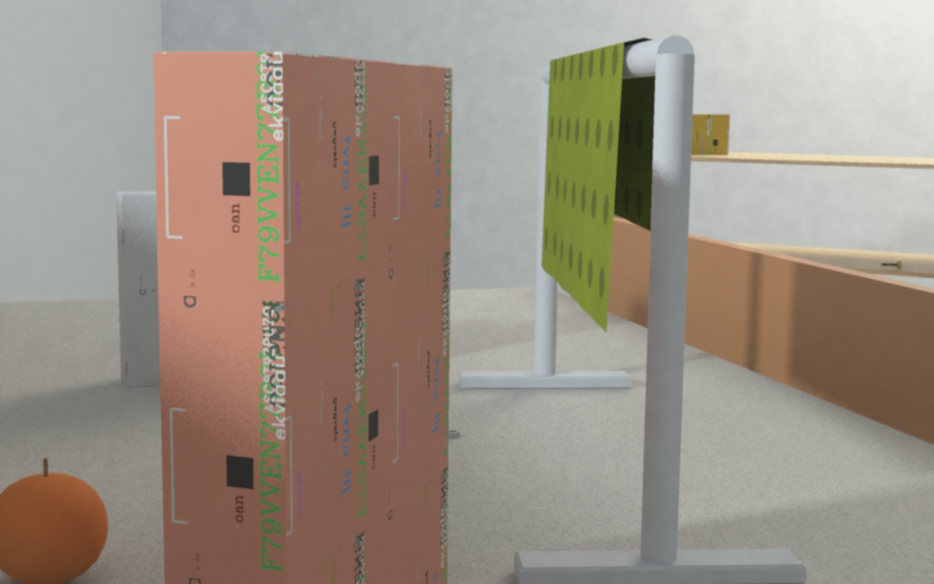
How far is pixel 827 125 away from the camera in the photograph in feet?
12.35

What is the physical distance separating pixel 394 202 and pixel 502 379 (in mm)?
635

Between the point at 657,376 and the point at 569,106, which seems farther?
the point at 569,106

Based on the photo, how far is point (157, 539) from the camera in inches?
31.47

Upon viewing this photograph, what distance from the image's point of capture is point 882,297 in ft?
4.03

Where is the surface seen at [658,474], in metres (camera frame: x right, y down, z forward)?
(0.105, 0.100, 0.726)

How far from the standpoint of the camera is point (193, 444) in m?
0.53

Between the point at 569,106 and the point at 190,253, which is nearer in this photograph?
the point at 190,253

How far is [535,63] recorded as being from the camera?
13.691 ft

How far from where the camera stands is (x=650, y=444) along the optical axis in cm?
72.7

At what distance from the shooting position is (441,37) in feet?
14.18

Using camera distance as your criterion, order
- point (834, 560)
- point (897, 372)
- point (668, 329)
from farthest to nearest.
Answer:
point (897, 372)
point (834, 560)
point (668, 329)

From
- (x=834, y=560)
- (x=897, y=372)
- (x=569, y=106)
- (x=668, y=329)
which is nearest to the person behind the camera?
(x=668, y=329)

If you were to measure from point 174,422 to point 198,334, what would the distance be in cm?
3.8

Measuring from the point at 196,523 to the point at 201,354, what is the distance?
70mm

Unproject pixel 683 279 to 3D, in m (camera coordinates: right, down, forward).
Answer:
(0.117, -0.007, 0.713)

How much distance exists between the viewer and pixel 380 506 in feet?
2.02

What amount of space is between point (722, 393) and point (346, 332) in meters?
0.73

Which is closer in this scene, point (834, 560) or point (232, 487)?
point (232, 487)

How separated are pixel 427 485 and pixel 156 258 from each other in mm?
612

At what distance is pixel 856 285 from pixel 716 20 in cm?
275.4

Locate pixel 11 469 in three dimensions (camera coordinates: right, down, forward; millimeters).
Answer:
(-326, 127, 946)

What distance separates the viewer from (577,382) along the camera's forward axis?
1.24 m
